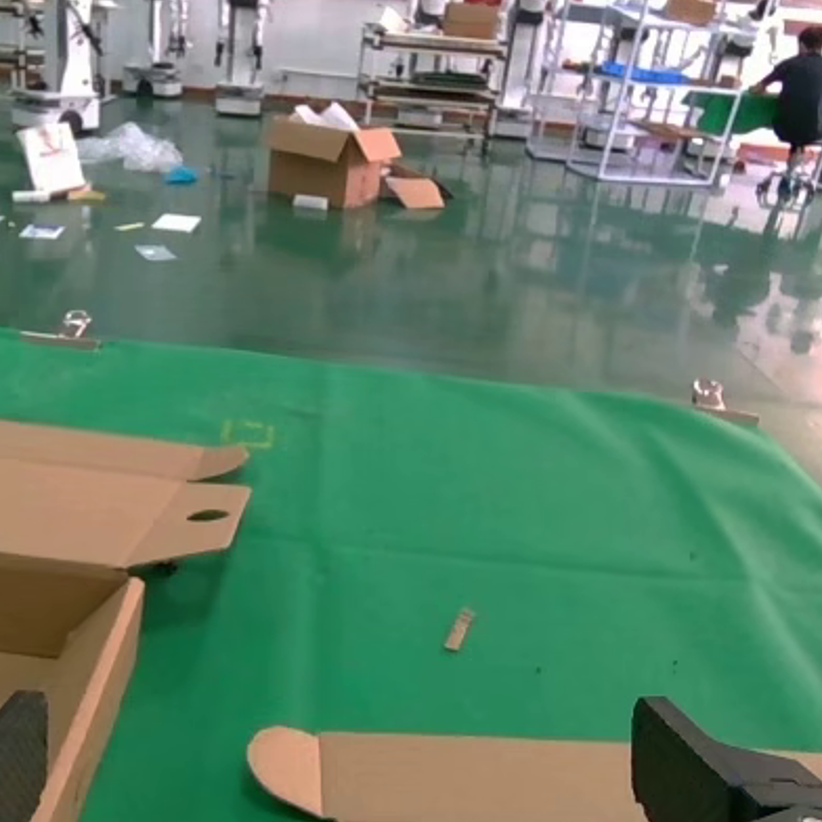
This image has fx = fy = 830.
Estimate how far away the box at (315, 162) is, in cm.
420.9
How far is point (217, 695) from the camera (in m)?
0.389
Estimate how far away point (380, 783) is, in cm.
34.9
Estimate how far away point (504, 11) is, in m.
5.631
